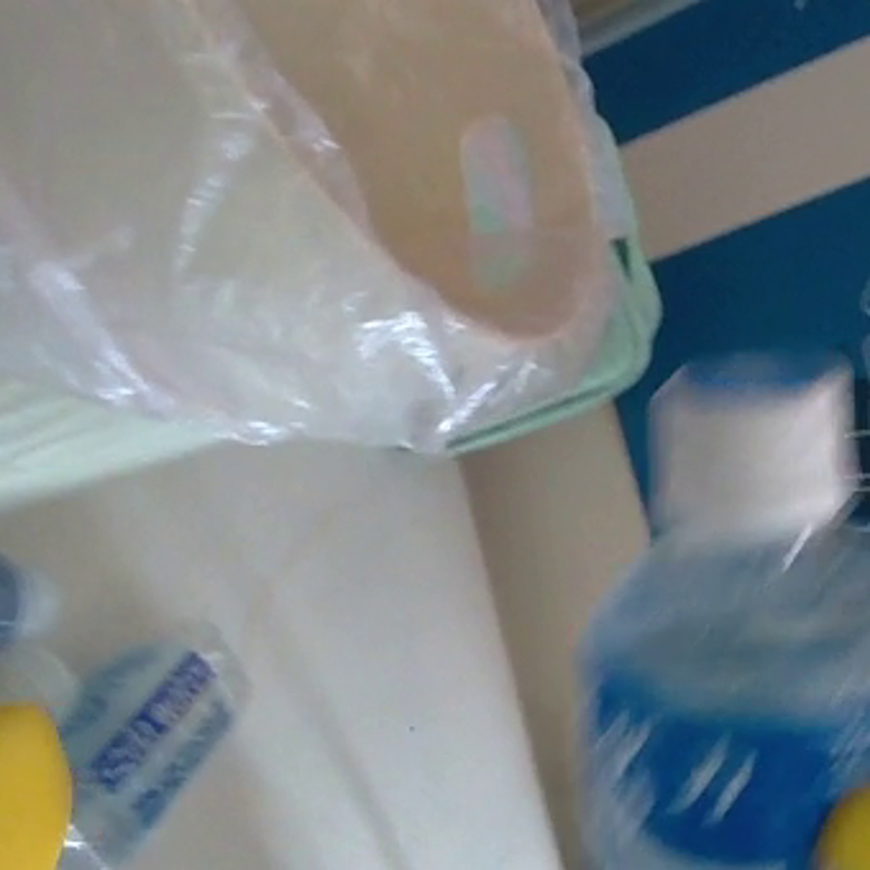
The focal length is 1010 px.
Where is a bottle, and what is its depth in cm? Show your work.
Location: (157, 710)
Opposite edges: (71, 719), (172, 797)
Size in pixels = √((172 − 71)² + (797 − 719)²) = 128 px
True size ≈ 5.4 cm
Depth = focal length × true size / size in pixels = 1010 × 5.4 / 128 = 42.6 cm
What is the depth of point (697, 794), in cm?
15.0
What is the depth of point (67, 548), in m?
0.485
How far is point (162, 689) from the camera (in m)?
0.436
